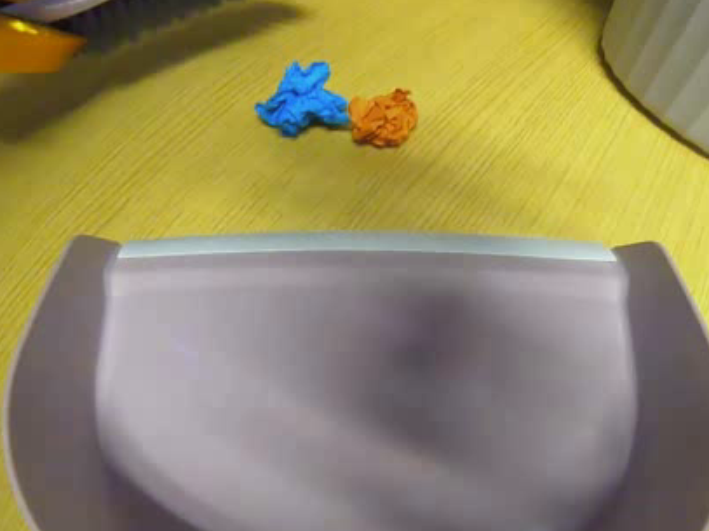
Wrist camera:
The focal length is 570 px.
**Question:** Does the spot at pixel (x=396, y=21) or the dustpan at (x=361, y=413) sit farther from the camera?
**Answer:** The spot at pixel (x=396, y=21) is further away.

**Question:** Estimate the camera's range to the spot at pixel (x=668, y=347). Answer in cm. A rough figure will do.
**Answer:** Approximately 16 cm.

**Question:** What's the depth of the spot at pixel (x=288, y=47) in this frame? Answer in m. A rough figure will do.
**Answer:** Around 0.34 m.

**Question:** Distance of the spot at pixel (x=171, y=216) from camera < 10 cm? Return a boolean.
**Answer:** false

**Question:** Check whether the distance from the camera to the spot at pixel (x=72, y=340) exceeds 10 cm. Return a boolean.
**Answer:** true

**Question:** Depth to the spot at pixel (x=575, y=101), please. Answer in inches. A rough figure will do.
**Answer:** 12 in or so.

